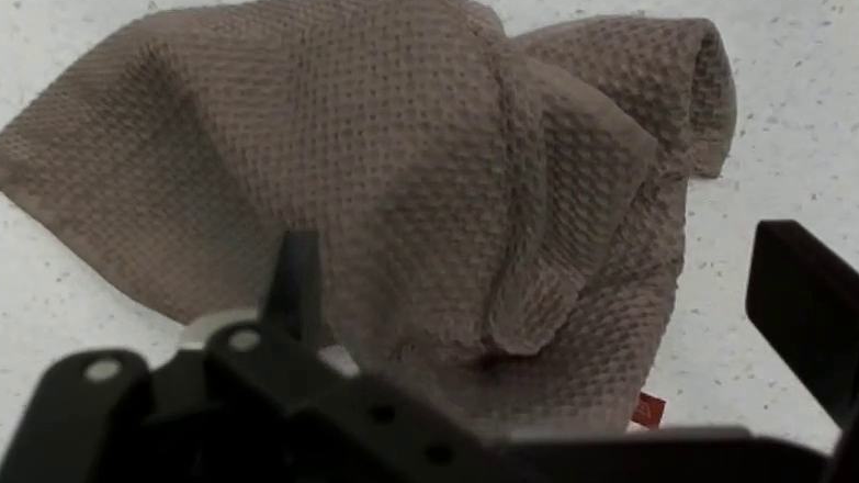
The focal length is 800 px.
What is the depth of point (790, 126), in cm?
28.9
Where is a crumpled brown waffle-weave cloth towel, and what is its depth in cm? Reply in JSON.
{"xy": [379, 144], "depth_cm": 24.8}
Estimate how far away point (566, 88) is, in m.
0.250
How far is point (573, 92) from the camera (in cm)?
25.0
